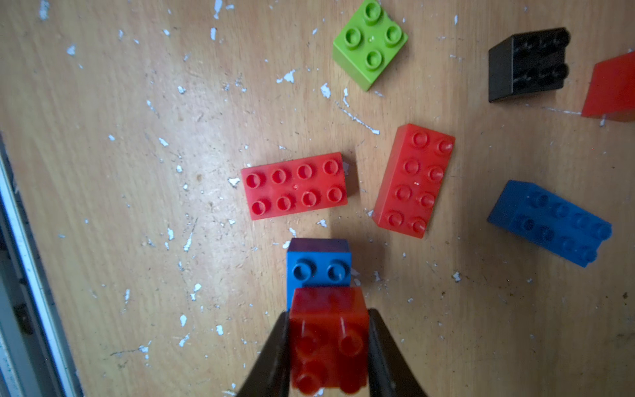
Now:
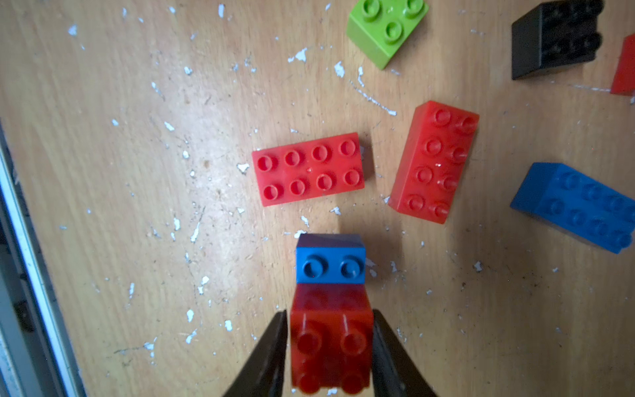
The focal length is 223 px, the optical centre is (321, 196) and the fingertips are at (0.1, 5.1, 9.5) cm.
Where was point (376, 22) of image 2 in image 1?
[358, 50]
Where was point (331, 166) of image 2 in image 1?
[315, 183]
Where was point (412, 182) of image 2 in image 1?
[392, 199]
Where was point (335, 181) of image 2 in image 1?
[319, 197]
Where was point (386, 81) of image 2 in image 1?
[369, 102]
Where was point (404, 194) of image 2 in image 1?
[384, 210]
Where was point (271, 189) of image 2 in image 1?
[259, 204]
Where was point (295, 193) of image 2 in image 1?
[282, 208]
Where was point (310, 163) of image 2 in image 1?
[296, 181]
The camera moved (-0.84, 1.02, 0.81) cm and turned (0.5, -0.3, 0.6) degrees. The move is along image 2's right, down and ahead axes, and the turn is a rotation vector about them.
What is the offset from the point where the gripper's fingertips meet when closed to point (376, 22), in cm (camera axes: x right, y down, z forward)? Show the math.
In image 1: (358, 50)
Lens distortion: small
Corrected for the turn = (358, 50) rotated by (-0.5, 0.3, -0.6) degrees = (357, 52)
Disparity in y = 52 − 22 = 30 px
Pixels from centre = 52 − 196 = -144 px
Depth = (focal length × move down − pixels from centre × move ahead) ÷ disparity = (223 × 1.02 − (-144) × 0.81) ÷ 30 = (227.46 − (-116.64)) ÷ 30 = 344.1 ÷ 30 = 11.5 cm
Right of the camera ≈ 2.8 cm
Down from the camera ≈ -8.4 cm
Offset = (right, down, depth) − fingertips = (2.8, -8.4, 11.5) − (0.1, 5.1, 9.5) = (2.7, -13.5, 2.0) cm
Would the fingertips close on that exact spot? no
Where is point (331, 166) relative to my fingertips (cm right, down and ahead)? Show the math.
In image 1: (315, 183)
Lens distortion: small
Corrected for the turn = (315, 183) rotated by (-0.5, 0.3, -0.6) degrees = (316, 185)
Disparity in y = 185 − 166 = 19 px
Pixels from centre = 185 − 196 = -11 px
Depth = (focal length × move down − pixels from centre × move ahead) ÷ disparity = (223 × 1.02 − (-11) × 0.81) ÷ 19 = (227.46 − (-8.91)) ÷ 19 = 236.37 ÷ 19 = 12.4 cm
Right of the camera = (x − centre x) × depth ÷ focal length = (331 − 321) × 12.4 ÷ 223 = 0.6 cm
Down from the camera = (y − centre y) × depth ÷ focal length = (166 − 196) × 12.4 ÷ 223 = -1.7 cm
Offset = (right, down, depth) − fingertips = (0.6, -1.7, 12.4) − (0.1, 5.1, 9.5) = (0.5, -6.8, 2.9) cm
Would the fingertips close on that exact spot? no
